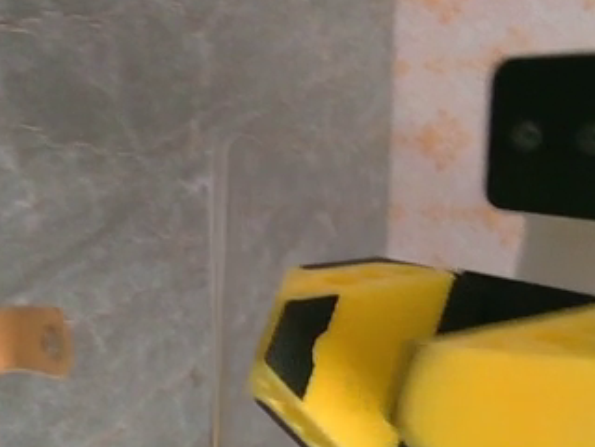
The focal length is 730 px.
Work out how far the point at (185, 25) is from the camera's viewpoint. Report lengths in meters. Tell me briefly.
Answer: The distance from the camera to the point at (185, 25) is 0.358 meters.
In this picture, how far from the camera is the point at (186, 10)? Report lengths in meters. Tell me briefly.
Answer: The distance between the lens and the point at (186, 10) is 0.359 meters.
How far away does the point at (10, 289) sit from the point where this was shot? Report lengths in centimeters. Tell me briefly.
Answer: The depth of the point at (10, 289) is 25.2 centimeters.
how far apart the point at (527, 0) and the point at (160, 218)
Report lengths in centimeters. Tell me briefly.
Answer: The point at (527, 0) and the point at (160, 218) sit about 49.8 centimeters from each other.
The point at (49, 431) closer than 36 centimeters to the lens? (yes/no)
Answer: yes
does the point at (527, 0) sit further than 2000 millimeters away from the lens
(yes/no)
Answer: no
